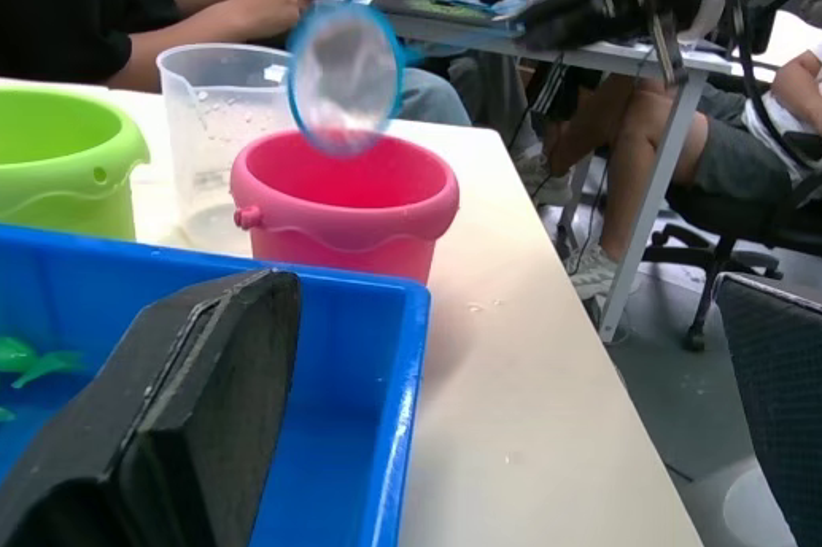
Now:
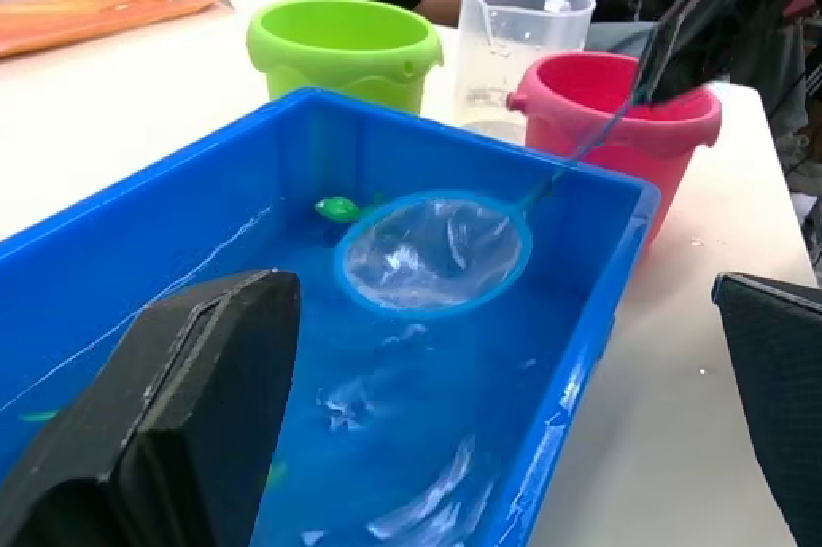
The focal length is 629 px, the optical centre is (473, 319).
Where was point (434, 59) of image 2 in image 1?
[136, 158]
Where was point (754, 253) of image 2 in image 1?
[529, 306]
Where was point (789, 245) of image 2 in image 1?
[558, 290]
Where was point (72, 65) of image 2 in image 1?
out of view
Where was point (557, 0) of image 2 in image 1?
[276, 67]
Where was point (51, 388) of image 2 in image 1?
out of view
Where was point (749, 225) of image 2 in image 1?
[518, 275]
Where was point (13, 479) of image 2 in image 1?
on the gripper
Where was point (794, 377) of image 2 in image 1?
on the gripper
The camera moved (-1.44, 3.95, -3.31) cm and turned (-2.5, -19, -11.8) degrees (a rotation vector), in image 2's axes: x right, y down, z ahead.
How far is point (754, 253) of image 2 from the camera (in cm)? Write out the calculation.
In image 1: (529, 306)
Lens distortion: small
With the camera's turn undone = (529, 306) rotated by (2.5, 19, 11.8) degrees = (758, 312)
Disparity in y = 312 - 253 = 59 px
Pixels from centre = 312 - 319 = -7 px
Depth = (focal length * move down - pixels from centre * move ahead) / disparity = (629 * 3.95 - (-7) * (-3.31)) / 59 = (2484.55 - 23.17) / 59 = 2461.38 / 59 = 41.7 cm
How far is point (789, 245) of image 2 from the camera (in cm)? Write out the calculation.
In image 1: (558, 290)
Lens distortion: small
With the camera's turn undone = (558, 290) rotated by (2.5, 19, 11.8) degrees = (796, 301)
Disparity in y = 301 - 245 = 56 px
Pixels from centre = 301 - 319 = -18 px
Depth = (focal length * move down - pixels from centre * move ahead) / disparity = (629 * 3.95 - (-18) * (-3.31)) / 56 = (2484.55 - 59.58) / 56 = 2424.97 / 56 = 43.3 cm
